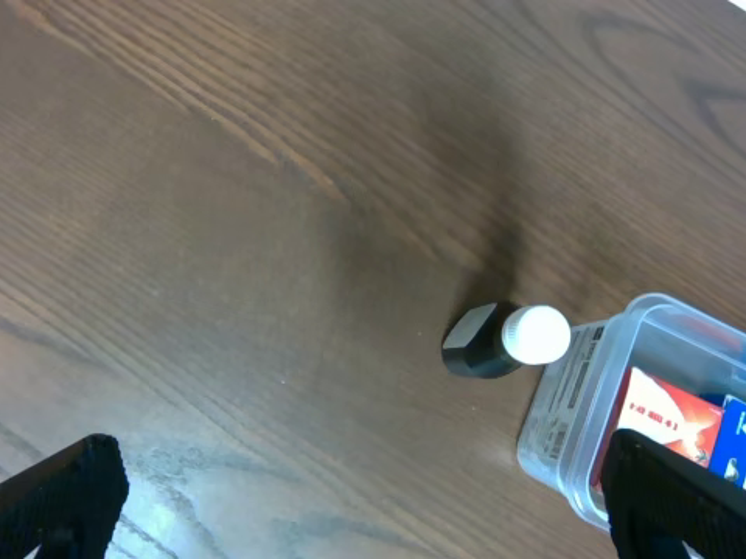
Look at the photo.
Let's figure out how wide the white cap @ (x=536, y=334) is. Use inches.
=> 1.3 in.
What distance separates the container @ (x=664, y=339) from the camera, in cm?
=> 31.9 cm.
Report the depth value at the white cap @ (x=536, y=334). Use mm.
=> 256 mm.
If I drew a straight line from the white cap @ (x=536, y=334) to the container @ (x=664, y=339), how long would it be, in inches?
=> 4.8 in.
